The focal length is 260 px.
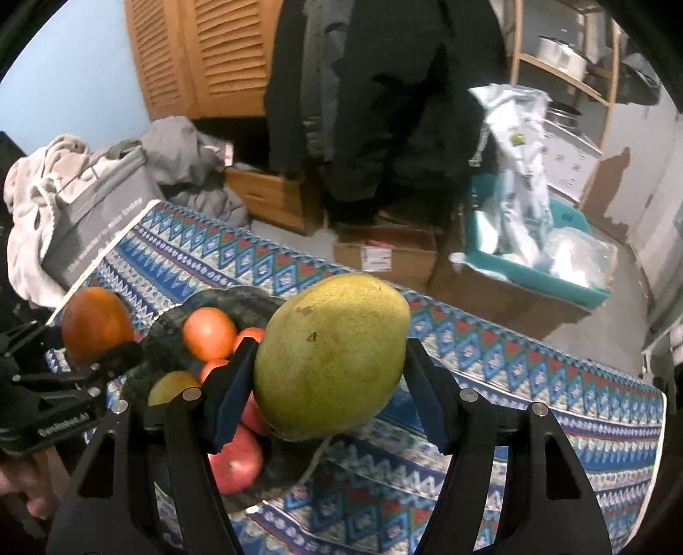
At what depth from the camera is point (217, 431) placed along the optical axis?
60 millimetres

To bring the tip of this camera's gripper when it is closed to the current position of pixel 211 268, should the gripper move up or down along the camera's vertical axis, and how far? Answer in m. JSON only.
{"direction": "up", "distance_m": 0.048}

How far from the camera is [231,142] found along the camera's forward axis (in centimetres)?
83.7

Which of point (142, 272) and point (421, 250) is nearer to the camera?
point (142, 272)

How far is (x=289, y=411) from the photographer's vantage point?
0.274ft

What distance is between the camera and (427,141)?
46.5 cm

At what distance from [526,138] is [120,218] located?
844mm

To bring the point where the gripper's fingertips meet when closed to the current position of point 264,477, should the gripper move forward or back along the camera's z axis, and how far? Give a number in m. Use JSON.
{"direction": "forward", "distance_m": 0.052}

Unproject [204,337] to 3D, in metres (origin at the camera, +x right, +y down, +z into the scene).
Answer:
(-0.131, 0.064, 0.248)

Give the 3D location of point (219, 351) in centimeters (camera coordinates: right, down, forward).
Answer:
(-11.7, 7.9, 25.2)

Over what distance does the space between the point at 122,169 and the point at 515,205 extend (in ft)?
2.558

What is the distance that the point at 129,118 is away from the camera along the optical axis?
0.694 metres

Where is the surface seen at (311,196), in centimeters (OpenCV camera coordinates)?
(-5.8, -25.0, 79.8)

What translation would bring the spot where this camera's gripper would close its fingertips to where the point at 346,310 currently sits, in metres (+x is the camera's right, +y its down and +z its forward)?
(0.005, -0.025, -0.037)

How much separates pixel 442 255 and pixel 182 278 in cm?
54.9

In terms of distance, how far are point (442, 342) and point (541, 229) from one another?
1.140ft

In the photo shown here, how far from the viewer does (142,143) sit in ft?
1.731

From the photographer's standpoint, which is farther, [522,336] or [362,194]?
[362,194]

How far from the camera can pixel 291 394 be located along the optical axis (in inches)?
3.26

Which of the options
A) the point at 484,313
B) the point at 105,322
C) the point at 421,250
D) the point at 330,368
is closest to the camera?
the point at 330,368

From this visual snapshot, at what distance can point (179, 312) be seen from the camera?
0.910ft

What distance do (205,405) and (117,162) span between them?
636 millimetres

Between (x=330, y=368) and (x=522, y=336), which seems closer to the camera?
(x=330, y=368)

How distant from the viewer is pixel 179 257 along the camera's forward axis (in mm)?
381

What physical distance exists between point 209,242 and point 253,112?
0.456 m

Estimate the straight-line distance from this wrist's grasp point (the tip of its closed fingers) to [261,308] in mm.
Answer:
186

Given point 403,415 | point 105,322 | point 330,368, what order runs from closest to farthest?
1. point 330,368
2. point 105,322
3. point 403,415
